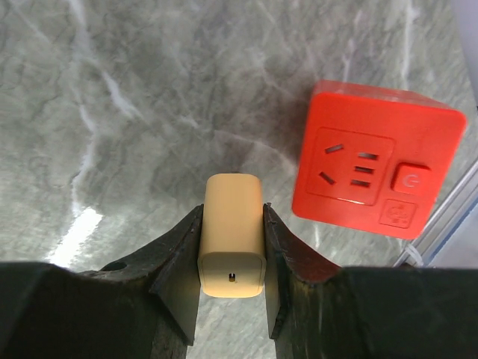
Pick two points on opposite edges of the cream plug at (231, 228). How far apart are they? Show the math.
True size ≈ 5.6 cm
Endpoints: (231, 173), (231, 298)
Apparent size = 298 - 173 = 125 px
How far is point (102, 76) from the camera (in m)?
0.12
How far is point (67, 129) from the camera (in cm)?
12.0
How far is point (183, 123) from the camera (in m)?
0.14
